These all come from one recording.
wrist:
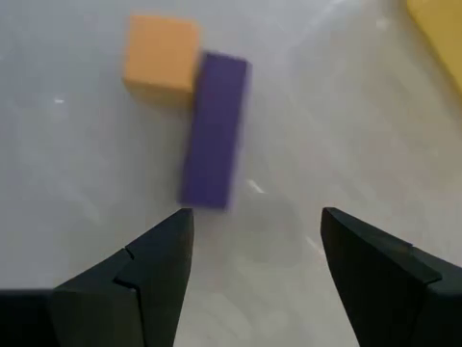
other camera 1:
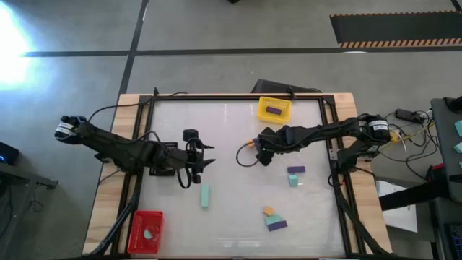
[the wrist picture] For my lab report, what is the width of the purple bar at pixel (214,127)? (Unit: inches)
0.9 inches
